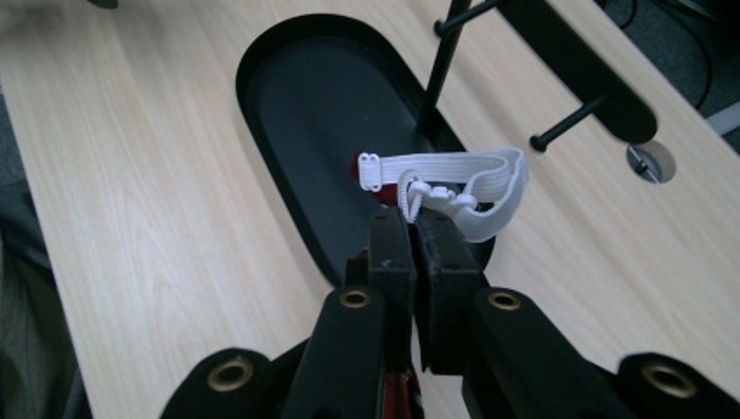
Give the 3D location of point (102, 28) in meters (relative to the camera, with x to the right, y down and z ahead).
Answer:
(-0.275, -0.186, 0.388)

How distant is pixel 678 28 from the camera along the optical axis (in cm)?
132.8

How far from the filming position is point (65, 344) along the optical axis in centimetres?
34.9

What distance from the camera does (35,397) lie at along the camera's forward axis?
32.7cm

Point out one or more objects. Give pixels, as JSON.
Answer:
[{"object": "strap", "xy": [472, 175]}]

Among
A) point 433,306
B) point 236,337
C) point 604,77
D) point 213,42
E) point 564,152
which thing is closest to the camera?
point 433,306

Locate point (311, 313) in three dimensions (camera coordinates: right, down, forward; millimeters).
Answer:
(-46, 83, 300)

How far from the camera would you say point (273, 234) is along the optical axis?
0.321 meters

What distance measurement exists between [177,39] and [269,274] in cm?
26.8

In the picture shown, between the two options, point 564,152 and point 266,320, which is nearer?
point 266,320

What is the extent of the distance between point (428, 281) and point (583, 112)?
12.9cm

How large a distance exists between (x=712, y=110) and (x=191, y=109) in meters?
1.557

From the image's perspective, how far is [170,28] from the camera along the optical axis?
0.391 metres

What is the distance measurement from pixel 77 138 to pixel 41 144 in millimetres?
31

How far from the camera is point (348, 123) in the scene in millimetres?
358

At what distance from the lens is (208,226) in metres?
0.321

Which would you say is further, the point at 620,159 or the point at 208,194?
the point at 620,159

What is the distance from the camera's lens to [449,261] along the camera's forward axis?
0.077m
